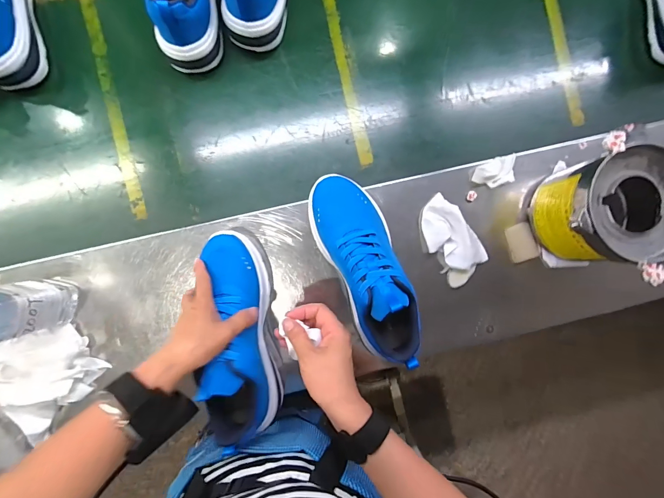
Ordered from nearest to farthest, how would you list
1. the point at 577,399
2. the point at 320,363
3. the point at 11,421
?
the point at 320,363 → the point at 11,421 → the point at 577,399

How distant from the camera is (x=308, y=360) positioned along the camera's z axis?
1.080 ft

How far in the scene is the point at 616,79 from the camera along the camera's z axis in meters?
0.60

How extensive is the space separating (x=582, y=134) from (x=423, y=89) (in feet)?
0.82

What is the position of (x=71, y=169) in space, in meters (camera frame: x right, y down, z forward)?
(-0.375, -0.114, 0.482)

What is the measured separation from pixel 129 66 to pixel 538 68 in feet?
2.06

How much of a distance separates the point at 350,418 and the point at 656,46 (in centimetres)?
73.4

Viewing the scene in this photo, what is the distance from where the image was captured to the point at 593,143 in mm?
488

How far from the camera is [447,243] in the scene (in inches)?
18.92

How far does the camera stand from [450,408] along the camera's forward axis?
47.21 inches

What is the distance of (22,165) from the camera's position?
48.0cm

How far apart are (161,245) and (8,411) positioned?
282 mm

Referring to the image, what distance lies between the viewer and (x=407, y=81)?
519 mm

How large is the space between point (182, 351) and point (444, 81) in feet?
1.72

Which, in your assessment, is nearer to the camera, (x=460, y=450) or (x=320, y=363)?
(x=320, y=363)

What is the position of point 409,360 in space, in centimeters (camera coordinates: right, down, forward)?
(9.0, 12.9, 37.6)

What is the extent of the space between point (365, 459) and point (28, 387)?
439 mm

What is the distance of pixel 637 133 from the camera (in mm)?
388

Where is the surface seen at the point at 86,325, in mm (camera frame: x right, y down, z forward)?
(-340, 107, 457)

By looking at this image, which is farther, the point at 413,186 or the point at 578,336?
the point at 578,336

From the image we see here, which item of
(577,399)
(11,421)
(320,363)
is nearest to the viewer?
(320,363)

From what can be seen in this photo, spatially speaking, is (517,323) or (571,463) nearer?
(517,323)

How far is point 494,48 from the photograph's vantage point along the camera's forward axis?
52.8 cm
